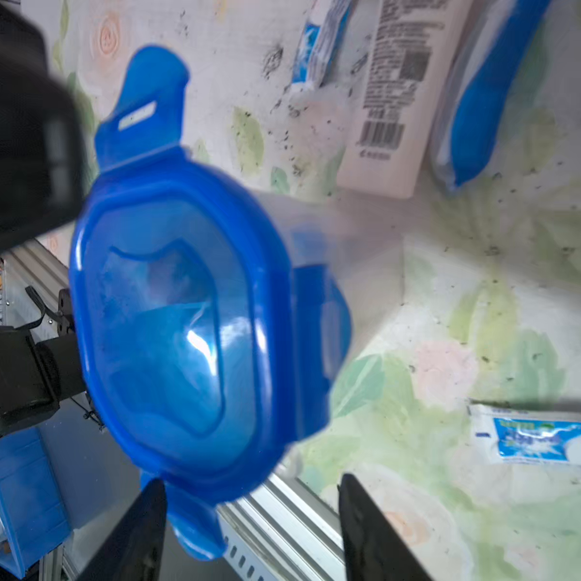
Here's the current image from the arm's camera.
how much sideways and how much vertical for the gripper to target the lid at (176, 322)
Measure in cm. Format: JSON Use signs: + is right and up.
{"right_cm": -1.8, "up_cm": 4.9}
